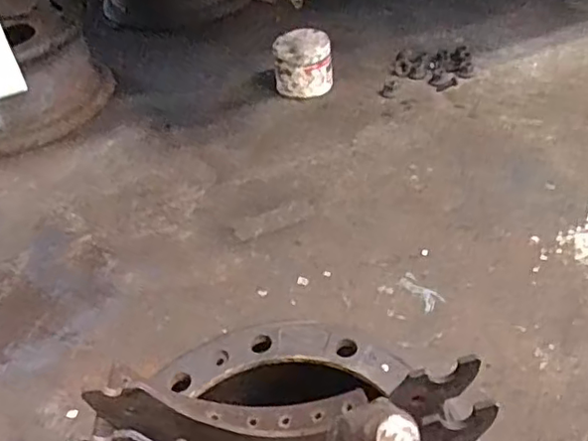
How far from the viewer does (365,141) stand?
155.2cm

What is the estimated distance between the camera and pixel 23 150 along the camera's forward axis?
1715mm

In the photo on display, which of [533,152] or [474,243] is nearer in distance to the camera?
[474,243]

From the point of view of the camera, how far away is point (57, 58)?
5.570ft

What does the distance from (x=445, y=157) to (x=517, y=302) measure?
0.476 metres

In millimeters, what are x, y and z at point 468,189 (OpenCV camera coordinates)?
(390, -70, 1358)

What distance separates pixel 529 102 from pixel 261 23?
0.973 metres

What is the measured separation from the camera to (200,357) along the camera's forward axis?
29.38 inches

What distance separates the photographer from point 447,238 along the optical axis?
1.243 m

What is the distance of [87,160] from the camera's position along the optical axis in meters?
1.636

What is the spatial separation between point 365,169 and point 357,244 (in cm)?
27.8

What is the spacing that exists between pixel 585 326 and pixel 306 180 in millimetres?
691

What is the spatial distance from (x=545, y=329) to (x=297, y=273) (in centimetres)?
46.3

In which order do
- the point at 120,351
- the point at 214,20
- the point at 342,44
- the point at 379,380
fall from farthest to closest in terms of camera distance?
the point at 214,20
the point at 342,44
the point at 120,351
the point at 379,380

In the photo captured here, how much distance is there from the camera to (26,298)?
48.37 inches

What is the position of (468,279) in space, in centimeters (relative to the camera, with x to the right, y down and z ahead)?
(33.0, 11.2, 114.8)

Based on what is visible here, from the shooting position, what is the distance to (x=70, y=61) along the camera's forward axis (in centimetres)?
173.5

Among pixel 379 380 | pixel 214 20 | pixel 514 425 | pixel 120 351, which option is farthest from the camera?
pixel 214 20

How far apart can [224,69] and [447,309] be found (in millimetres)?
1234

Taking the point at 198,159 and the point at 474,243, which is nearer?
the point at 474,243

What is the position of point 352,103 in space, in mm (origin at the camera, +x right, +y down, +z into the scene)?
(160, -321, 1684)

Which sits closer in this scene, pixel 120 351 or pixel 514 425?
pixel 514 425

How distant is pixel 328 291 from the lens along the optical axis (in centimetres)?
115.1
